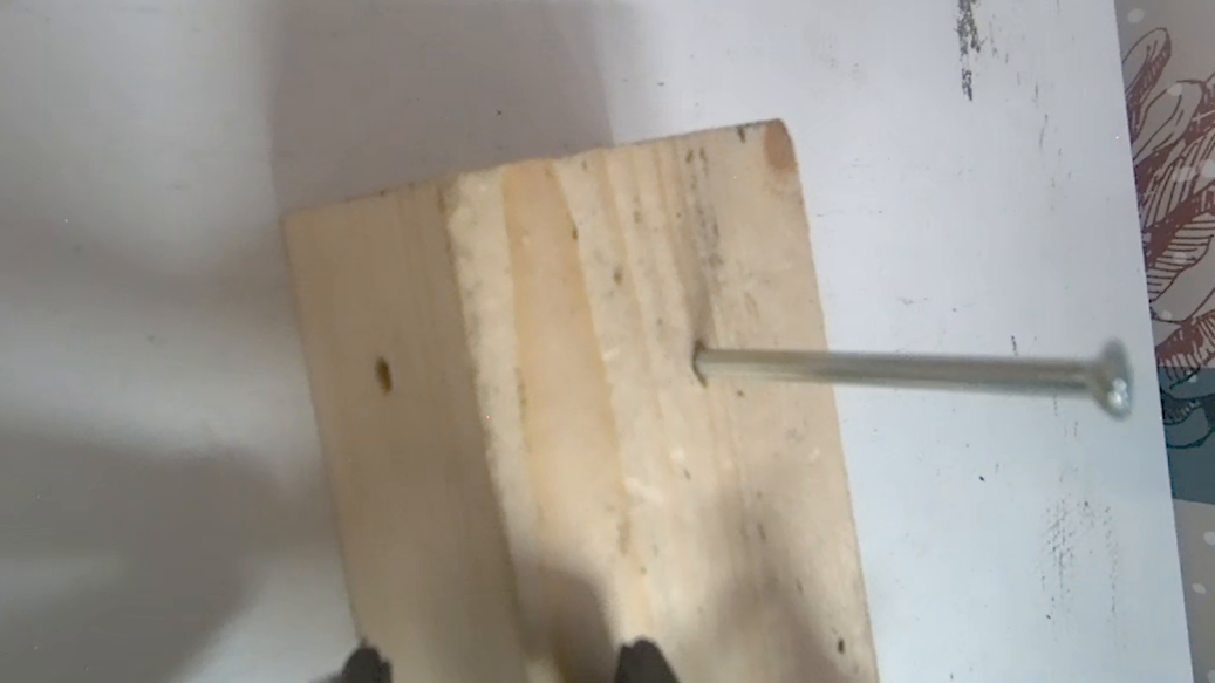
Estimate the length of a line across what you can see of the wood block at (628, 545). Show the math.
True size ≈ 8.5 cm
Edge pixels: (350, 592), (850, 509)
Size in pixels = sqrt((850 - 350)^2 + (592 - 509)^2) = 507 px
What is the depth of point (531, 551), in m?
0.091
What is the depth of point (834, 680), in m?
0.129
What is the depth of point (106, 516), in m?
0.096
